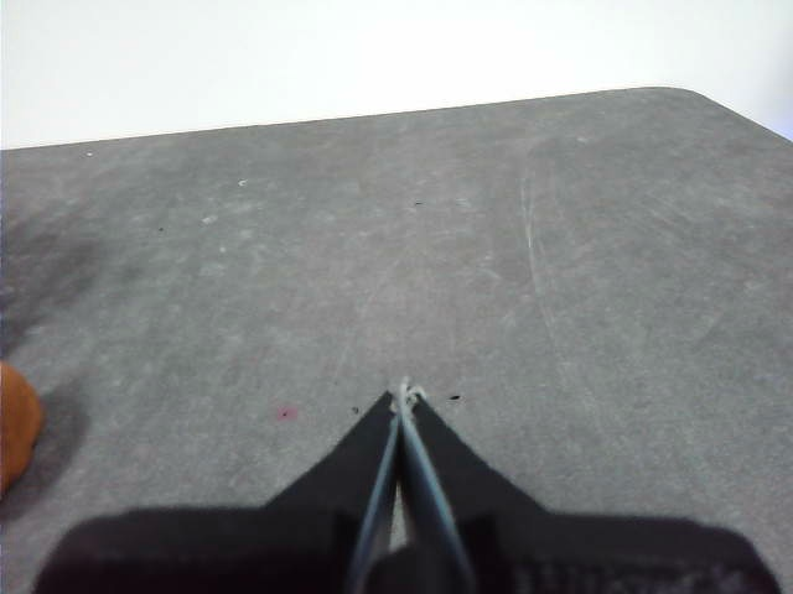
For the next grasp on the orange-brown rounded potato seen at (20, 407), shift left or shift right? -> Left, no doubt.
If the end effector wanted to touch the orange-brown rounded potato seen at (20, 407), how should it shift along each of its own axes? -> The gripper should go 7.2 in to the left, 2.9 in down and 4.4 in forward.
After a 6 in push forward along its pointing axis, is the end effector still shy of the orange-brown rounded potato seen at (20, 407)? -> No.
